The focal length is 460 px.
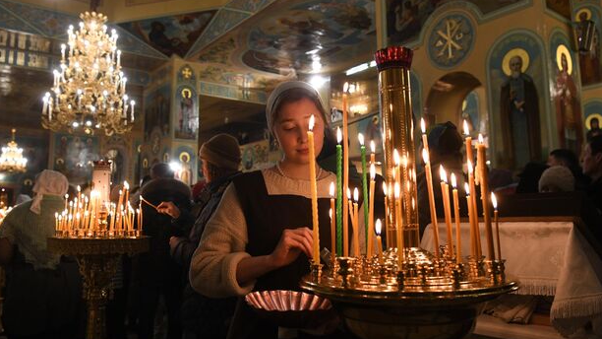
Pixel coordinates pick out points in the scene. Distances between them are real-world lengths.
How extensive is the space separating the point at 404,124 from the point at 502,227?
4.45ft

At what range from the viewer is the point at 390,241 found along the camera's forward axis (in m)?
0.98

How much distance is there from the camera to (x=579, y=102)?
20.3ft

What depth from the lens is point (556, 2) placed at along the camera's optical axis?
19.3 feet

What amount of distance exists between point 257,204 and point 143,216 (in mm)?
2880

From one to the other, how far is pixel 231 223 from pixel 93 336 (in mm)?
2760

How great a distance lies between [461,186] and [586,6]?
11.4 metres

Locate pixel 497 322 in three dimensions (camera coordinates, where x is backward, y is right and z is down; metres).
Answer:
(-2.07, 0.87, 0.68)

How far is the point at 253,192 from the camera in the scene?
4.50 feet

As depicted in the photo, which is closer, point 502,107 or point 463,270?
point 463,270

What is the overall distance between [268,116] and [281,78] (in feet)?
42.8

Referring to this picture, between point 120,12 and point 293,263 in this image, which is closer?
point 293,263

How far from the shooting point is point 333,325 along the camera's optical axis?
1048 millimetres

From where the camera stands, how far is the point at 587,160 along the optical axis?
10.3 feet

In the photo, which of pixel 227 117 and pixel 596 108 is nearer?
pixel 596 108

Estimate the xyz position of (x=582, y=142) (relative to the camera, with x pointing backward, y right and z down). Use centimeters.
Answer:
(-611, 368, -35)

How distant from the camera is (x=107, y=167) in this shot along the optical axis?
12.2 ft

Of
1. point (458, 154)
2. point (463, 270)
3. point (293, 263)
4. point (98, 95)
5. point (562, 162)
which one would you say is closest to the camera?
point (463, 270)

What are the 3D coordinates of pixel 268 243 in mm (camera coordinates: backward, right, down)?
(-1317, -94, 211)

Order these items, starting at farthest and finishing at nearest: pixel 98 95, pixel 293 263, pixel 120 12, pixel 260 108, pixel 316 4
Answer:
pixel 260 108
pixel 120 12
pixel 316 4
pixel 98 95
pixel 293 263

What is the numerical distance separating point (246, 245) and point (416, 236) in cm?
58

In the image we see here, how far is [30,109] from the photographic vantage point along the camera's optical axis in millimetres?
16686

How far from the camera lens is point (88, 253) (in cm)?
312
